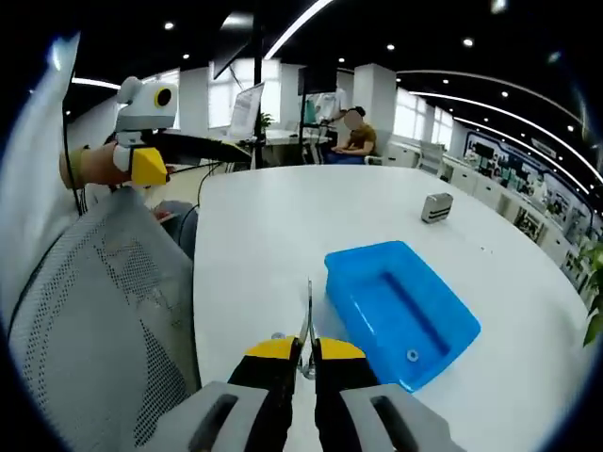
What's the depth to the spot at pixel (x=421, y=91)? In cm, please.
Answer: 337.9 cm.
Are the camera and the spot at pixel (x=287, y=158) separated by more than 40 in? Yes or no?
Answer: Yes.
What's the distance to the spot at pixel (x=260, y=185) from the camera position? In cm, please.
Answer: 55.0 cm.
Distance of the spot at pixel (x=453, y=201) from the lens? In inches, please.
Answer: 23.4 in.
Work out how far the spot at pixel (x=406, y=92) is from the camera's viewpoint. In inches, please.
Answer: 145.6 in.
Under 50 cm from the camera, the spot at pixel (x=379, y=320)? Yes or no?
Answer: Yes.
